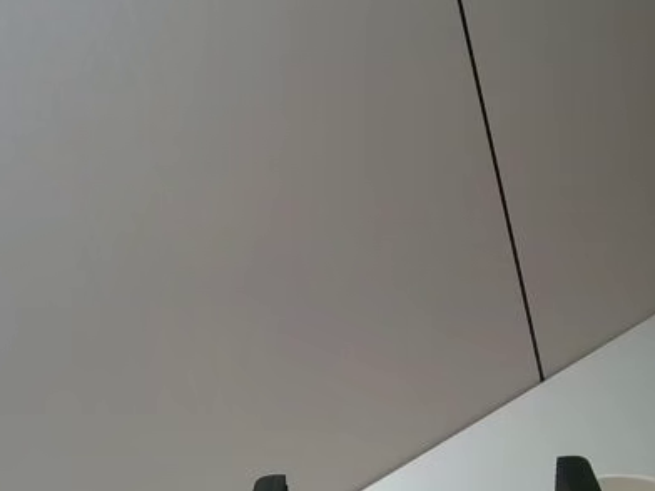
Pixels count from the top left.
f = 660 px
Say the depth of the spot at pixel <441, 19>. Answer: The spot at pixel <441, 19> is at a depth of 518 millimetres.
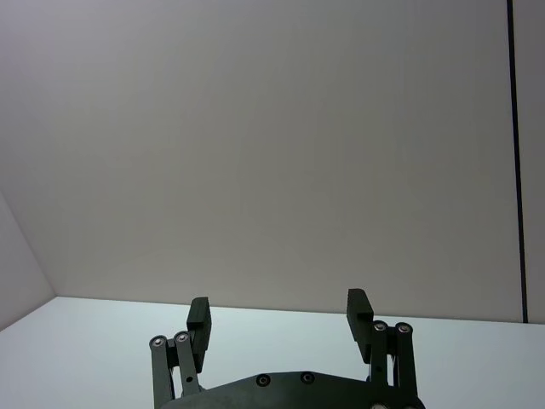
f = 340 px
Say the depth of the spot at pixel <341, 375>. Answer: The spot at pixel <341, 375> is at a depth of 398 millimetres.
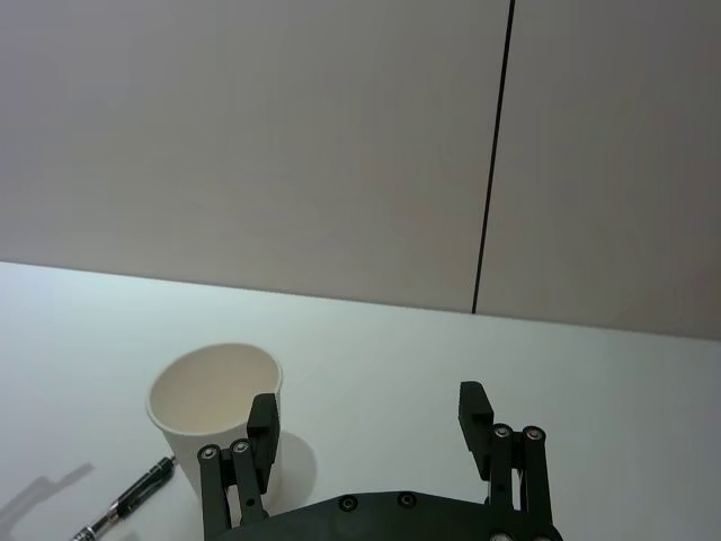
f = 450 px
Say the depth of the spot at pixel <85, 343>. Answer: The spot at pixel <85, 343> is at a depth of 526 millimetres.
